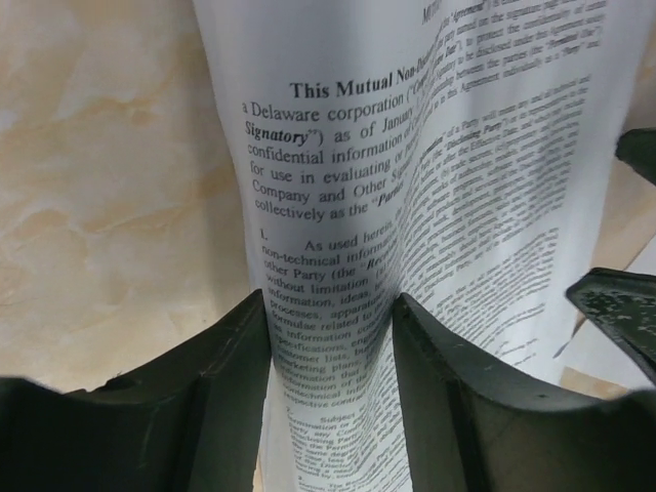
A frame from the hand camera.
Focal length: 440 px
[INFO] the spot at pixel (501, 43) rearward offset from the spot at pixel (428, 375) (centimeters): 5
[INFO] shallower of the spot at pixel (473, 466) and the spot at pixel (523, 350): spot at pixel (473, 466)
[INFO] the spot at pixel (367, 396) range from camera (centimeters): 14
